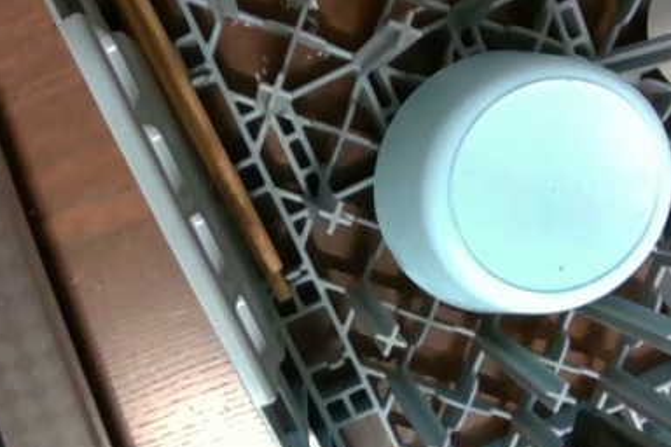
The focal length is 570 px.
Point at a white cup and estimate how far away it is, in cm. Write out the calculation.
Position in the image: (521, 184)
Endpoints: (523, 53), (523, 313)
Span in pixels = 313 - 53 = 260 px
Real span: about 10.0 cm
Distance = focal length * real span / span in pixels = 570 * 10.0 / 260 = 21.9 cm
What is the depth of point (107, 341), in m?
0.318
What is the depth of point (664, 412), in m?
0.268
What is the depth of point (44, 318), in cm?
31.2
